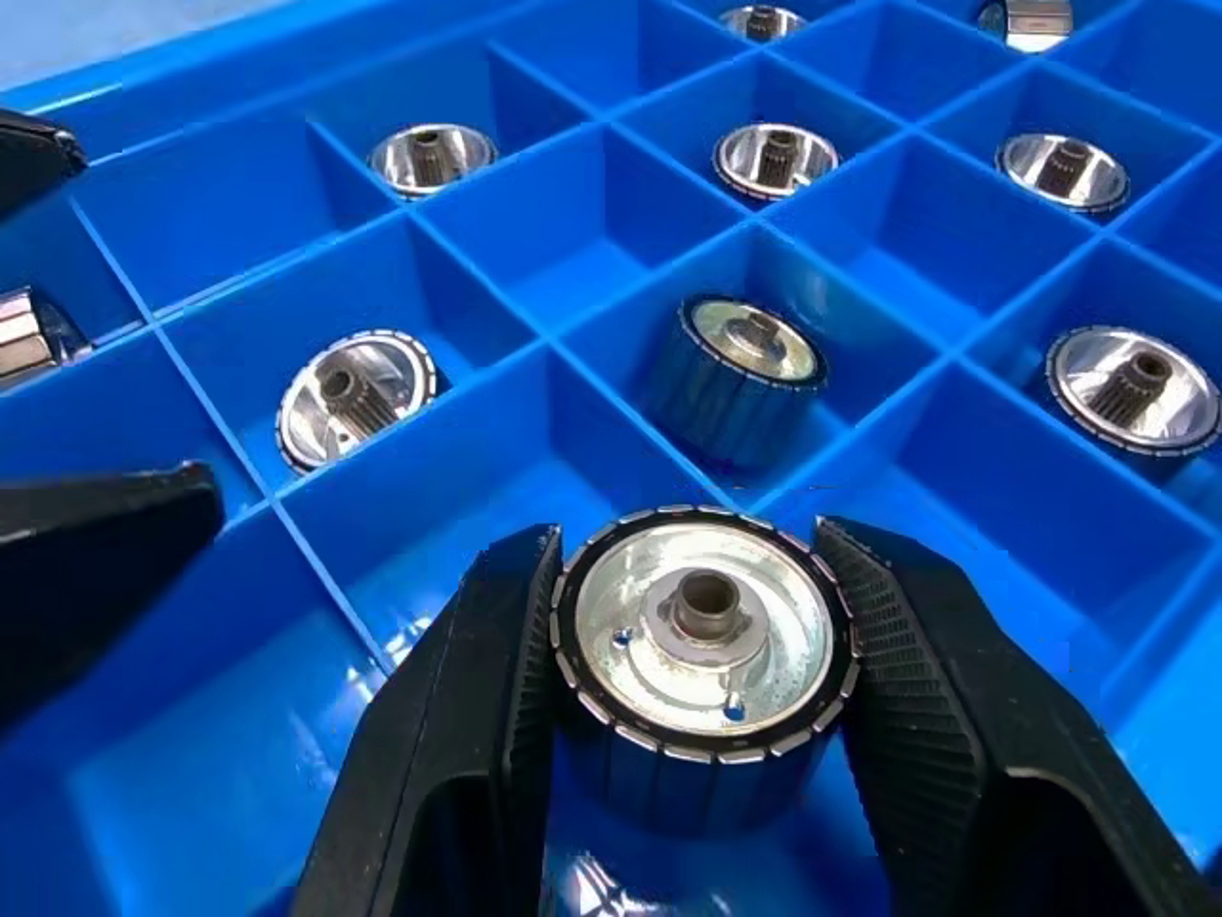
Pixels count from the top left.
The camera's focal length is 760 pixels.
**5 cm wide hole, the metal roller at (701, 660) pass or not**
Yes.

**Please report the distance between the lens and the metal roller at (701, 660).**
Approximately 8.0 cm.

